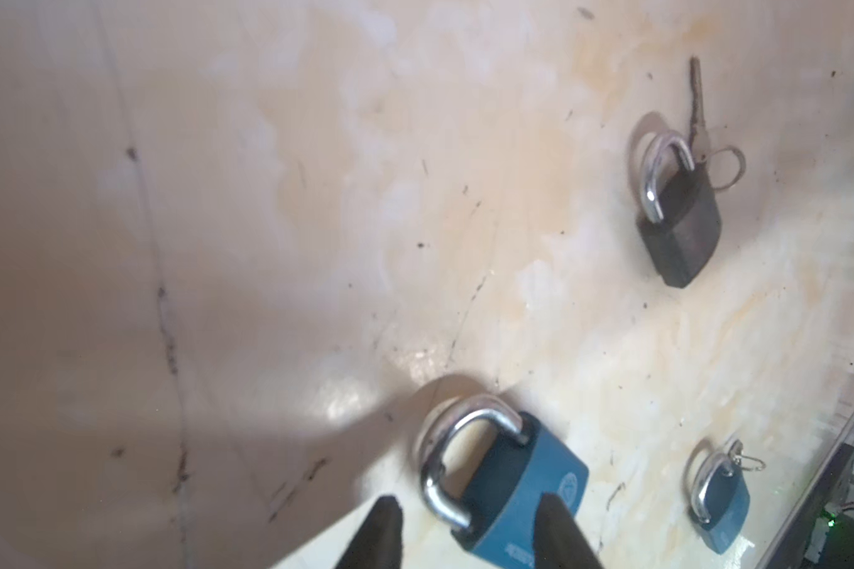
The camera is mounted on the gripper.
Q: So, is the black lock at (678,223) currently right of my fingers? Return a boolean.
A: True
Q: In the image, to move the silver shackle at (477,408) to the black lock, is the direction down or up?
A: Up.
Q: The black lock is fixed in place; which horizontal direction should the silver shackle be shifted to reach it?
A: Right.
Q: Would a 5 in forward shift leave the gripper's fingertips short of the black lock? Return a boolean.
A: False
